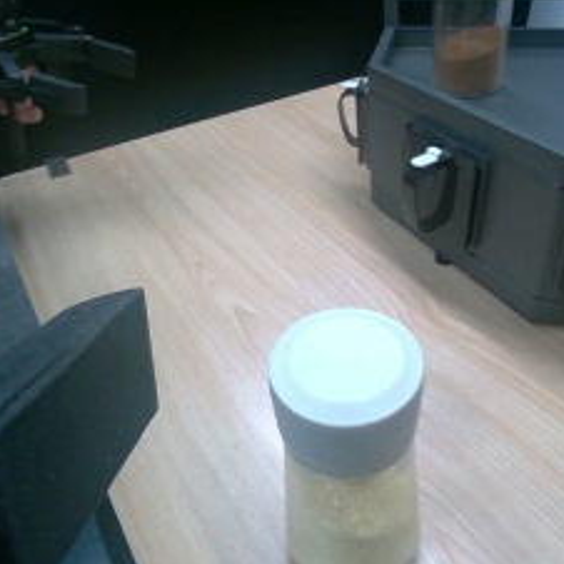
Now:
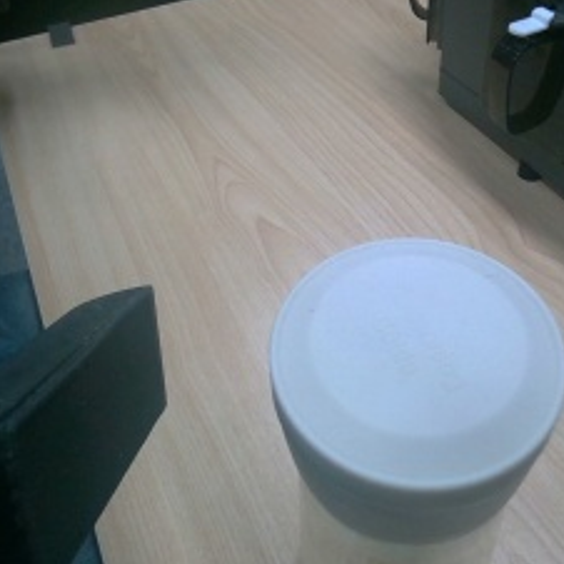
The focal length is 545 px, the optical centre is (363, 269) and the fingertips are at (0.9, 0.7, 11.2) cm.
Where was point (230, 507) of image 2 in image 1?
[232, 520]
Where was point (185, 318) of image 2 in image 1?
[184, 386]
